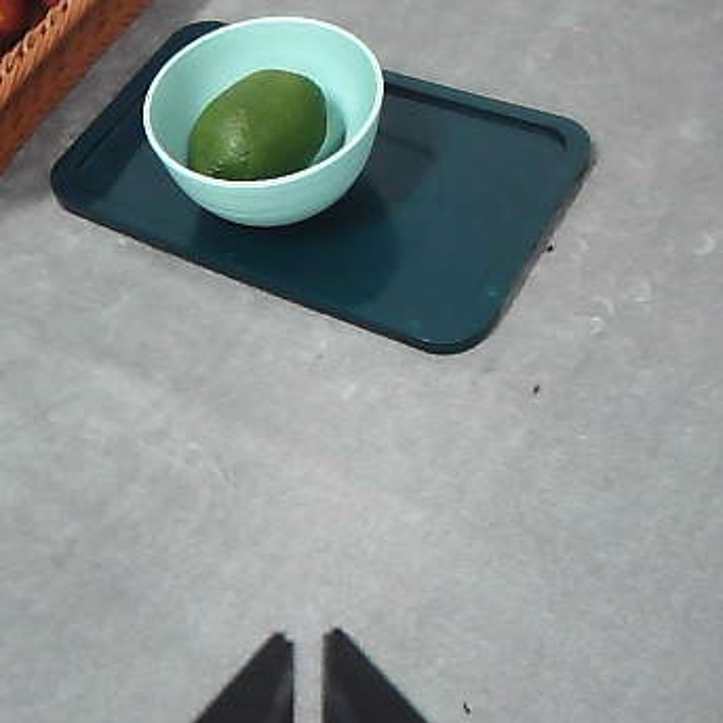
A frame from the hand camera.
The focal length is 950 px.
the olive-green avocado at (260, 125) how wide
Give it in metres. I'd put it at 0.07 metres.
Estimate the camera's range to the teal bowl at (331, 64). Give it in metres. Depth: 0.50 metres.
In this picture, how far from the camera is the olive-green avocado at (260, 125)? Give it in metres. 0.46 metres or so.
